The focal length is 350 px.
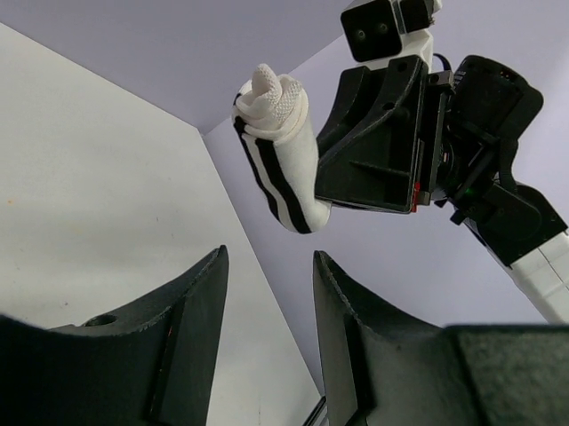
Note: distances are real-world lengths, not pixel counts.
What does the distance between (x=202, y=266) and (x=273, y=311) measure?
645 millimetres

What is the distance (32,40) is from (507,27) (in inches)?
33.08

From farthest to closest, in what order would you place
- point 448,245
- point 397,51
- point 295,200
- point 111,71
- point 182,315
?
point 448,245
point 111,71
point 397,51
point 295,200
point 182,315

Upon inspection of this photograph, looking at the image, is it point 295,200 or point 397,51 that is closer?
point 295,200

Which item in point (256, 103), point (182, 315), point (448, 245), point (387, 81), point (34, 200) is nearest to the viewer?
point (182, 315)

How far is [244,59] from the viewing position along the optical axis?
2.456 ft

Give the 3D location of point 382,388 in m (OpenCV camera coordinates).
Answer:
(0.016, 0.028, 0.055)

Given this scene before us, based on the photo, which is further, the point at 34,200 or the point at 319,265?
the point at 34,200

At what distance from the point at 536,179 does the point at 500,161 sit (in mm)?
456

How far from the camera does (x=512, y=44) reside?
672 mm

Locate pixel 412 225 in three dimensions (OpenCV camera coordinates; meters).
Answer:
(0.266, 0.022, 0.716)

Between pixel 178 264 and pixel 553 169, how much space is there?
2.221ft

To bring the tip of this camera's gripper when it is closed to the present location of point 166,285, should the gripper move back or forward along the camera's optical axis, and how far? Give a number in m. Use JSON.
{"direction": "back", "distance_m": 0.049}

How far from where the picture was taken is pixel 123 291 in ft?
1.37

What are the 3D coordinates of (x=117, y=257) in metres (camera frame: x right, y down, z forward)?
(-0.210, 0.054, 0.439)

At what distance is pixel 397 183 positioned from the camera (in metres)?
0.22

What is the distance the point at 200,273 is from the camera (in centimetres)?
11.0

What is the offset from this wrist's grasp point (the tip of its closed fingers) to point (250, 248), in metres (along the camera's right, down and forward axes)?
(-0.070, 0.058, 0.653)

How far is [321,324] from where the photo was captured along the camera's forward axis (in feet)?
0.38

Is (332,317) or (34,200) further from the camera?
(34,200)

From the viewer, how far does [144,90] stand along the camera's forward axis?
70.6 centimetres

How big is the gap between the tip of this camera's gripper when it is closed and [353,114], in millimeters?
128

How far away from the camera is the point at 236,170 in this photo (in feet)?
2.90

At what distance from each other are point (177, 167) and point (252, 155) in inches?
23.46

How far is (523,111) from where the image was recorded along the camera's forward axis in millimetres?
270

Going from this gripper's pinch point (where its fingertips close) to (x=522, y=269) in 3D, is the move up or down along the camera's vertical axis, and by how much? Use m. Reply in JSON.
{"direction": "down", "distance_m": 0.029}

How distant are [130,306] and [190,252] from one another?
51.6cm
